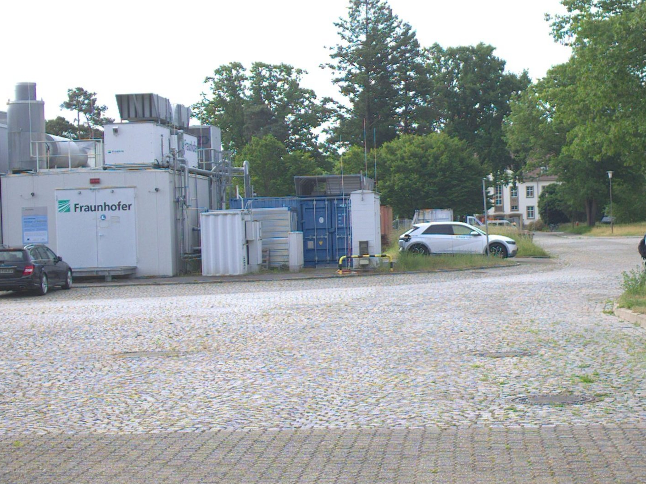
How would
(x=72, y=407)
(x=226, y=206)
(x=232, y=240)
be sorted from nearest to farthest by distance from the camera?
(x=72, y=407), (x=232, y=240), (x=226, y=206)

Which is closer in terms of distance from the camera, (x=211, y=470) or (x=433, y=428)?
(x=211, y=470)

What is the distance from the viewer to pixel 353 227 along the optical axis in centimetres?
5645

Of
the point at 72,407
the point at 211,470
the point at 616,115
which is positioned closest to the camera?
the point at 211,470

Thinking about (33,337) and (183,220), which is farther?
(183,220)

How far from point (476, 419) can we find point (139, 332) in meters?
12.5

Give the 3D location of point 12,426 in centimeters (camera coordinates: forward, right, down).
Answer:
(1218, -240, 142)

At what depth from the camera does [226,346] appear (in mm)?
21124

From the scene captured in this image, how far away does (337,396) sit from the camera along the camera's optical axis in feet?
46.0

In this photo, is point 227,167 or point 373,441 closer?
point 373,441

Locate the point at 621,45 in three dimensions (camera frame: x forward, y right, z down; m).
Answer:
(69.51, 13.24, -8.68)

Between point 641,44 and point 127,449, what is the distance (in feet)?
199

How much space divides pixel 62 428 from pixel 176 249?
39.0m

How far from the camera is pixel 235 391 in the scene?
14.8 m

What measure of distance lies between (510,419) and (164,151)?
131 ft

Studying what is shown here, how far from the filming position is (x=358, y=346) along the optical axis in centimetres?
2054

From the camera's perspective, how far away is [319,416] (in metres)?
12.3

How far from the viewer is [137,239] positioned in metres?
51.1

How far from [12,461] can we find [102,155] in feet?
135

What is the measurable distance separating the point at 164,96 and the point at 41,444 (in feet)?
139

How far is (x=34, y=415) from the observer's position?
13.1 meters

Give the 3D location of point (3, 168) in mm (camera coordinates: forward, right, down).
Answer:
(53630, -10838, -2458)

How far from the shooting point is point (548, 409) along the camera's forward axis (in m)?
12.6
